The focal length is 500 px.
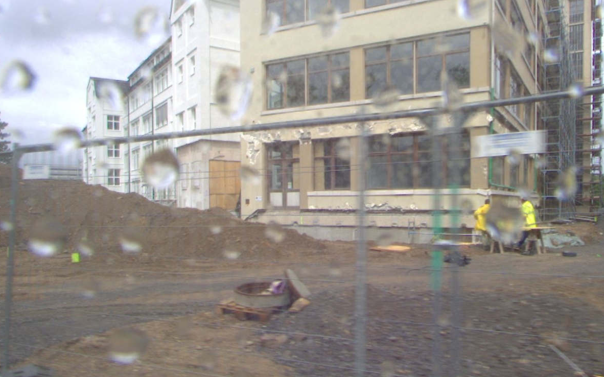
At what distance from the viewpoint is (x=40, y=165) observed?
156 inches

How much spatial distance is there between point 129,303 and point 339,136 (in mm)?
18050

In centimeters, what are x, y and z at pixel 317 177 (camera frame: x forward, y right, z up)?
(2604, 83, 57)

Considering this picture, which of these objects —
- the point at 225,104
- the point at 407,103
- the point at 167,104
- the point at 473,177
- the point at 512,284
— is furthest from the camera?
the point at 167,104

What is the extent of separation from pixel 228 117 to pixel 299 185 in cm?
1525

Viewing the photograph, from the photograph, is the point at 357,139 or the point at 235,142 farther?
the point at 235,142

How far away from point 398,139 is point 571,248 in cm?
959

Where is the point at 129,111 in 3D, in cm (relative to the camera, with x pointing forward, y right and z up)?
(7755, -2595, 1114)

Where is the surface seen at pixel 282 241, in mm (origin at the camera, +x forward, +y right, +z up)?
(17603, -683, -1805)

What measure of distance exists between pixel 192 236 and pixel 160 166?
48762 mm

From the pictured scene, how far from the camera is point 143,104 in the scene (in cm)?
6889

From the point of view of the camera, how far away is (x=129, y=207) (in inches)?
743

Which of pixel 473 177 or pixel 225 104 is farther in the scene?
pixel 225 104

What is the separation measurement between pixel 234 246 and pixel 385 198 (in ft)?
35.1

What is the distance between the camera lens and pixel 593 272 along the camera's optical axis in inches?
453

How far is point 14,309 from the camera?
26.0 feet

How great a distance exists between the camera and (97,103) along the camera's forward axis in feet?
255

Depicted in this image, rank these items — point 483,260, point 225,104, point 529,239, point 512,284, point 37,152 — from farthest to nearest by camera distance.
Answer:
point 225,104 > point 529,239 > point 483,260 > point 512,284 > point 37,152

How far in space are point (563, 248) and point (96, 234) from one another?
16409 mm

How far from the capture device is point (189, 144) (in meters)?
42.3

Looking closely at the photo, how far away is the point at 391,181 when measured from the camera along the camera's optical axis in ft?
78.3

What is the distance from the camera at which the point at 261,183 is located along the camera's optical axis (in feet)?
89.9
